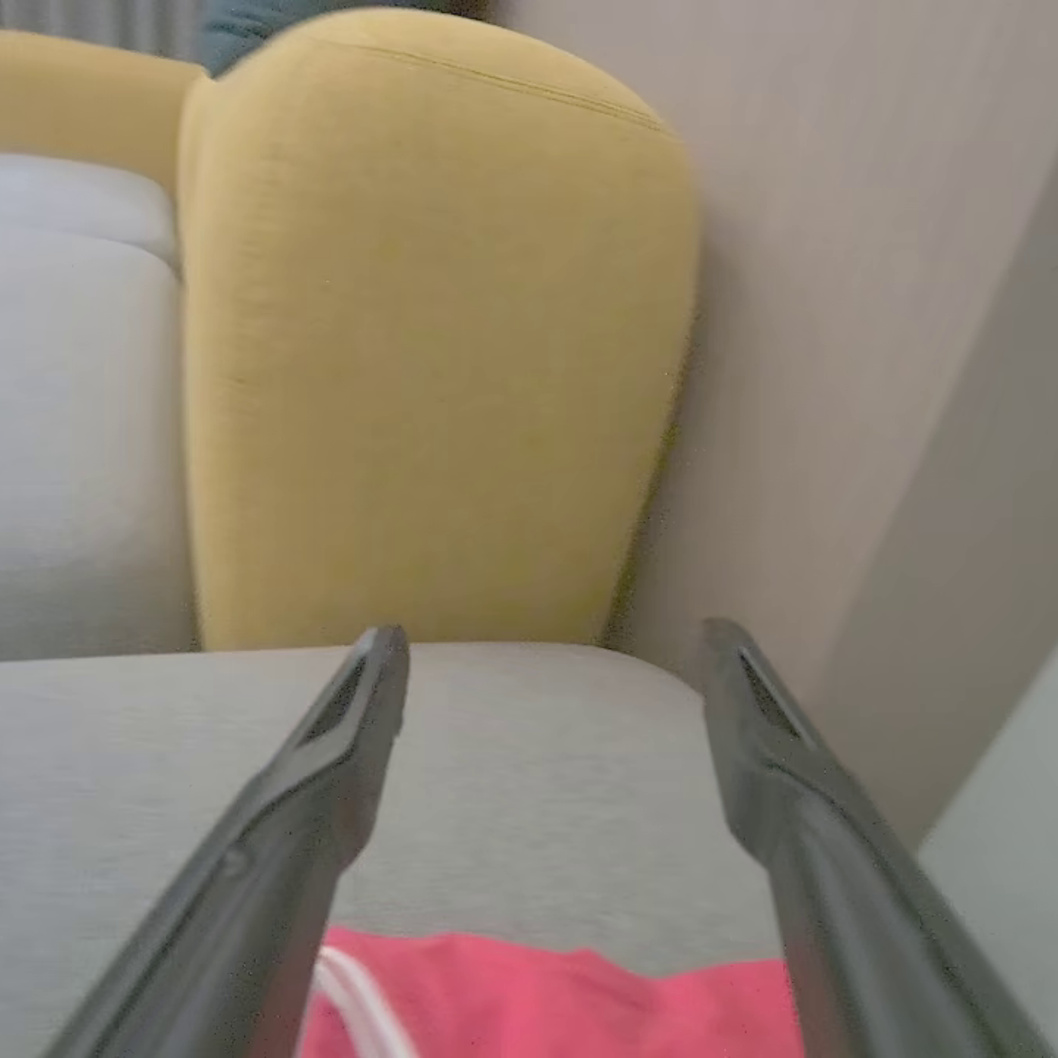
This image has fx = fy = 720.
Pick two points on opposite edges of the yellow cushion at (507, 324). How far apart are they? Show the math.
True size ≈ 29.6 cm
Endpoints: (188, 331), (689, 321)
Size in pixels = √((689 − 188)² + (331 − 321)²) = 501 px
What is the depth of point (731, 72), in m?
0.471
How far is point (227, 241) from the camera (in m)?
0.376
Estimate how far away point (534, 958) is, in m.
0.216
